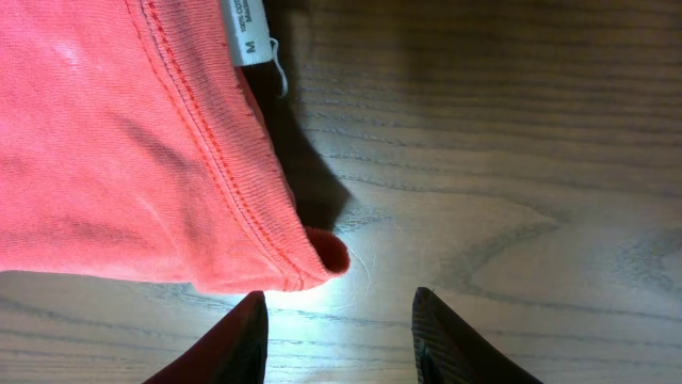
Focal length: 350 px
what's the in-plane offset to the white care label at (245, 20) from the tool tip's line
Answer in cm.
left by 3.0 centimetres, up by 7.5 centimetres
Give the along-axis distance from the fingertip plane to the white care label at (245, 20). Answer in cm.
5.3 centimetres
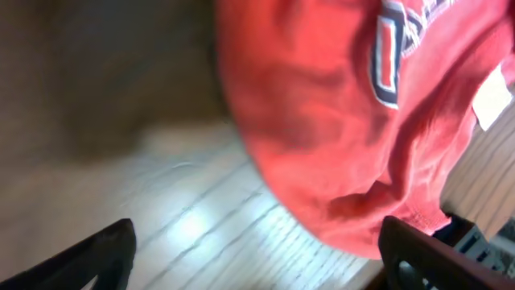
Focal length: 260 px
what's the in-plane offset to the white care label at (492, 99) from the tool tip's line
Answer in cm.
right by 16.8 centimetres, up by 2.4 centimetres
Give the along-axis distance from the fingertip plane to the white care label at (492, 99). Answer in cm.
11.0 centimetres
